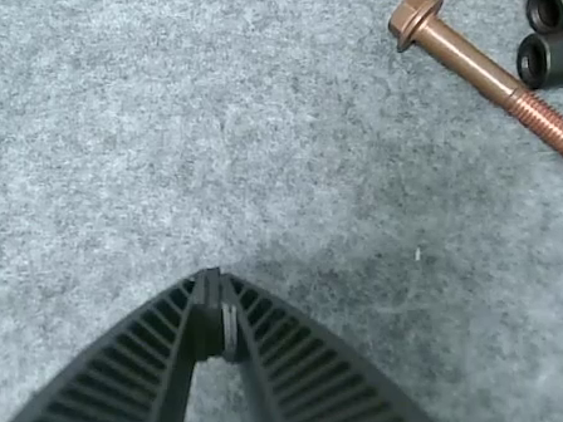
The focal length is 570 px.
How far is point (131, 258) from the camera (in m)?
0.17
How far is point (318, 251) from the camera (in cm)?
16.6
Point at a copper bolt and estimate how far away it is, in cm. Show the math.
Location: (415, 21)
Endpoints: (400, 5), (551, 146)
Size in the image = sqrt((551 - 400)^2 + (146 - 5)^2) = 207 px
Real size ≈ 6.5 cm
Depth = focal length * real size / size in the image = 570 * 6.5 / 207 = 17.9 cm
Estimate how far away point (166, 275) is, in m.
0.16
